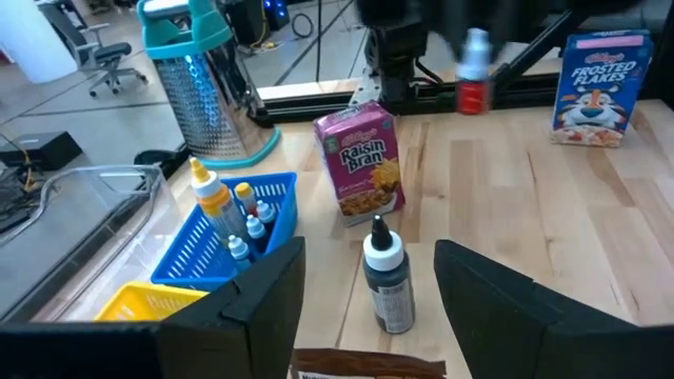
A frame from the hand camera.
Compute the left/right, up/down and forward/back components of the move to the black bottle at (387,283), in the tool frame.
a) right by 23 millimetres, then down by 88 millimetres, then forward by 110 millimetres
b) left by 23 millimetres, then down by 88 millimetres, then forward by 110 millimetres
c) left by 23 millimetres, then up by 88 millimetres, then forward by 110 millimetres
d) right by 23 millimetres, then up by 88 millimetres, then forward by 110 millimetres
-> a
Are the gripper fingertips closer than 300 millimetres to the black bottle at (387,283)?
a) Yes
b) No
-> a
